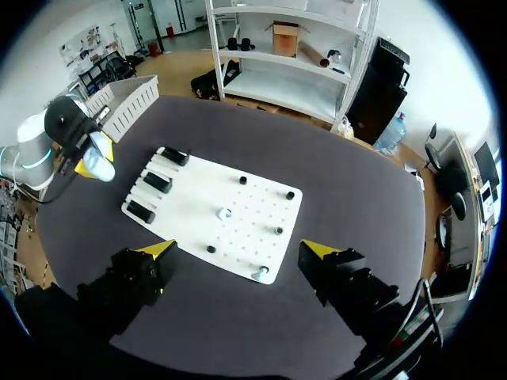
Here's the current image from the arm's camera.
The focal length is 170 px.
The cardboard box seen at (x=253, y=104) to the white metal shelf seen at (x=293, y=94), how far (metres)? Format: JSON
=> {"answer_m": 0.404}
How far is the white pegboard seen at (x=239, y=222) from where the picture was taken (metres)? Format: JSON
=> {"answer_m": 0.248}
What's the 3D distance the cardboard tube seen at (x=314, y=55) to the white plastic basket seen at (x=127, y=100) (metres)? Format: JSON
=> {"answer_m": 1.291}
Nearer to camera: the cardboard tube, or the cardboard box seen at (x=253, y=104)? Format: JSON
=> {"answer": "cardboard tube"}
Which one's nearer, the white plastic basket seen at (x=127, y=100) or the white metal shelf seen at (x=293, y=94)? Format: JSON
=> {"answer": "white plastic basket"}
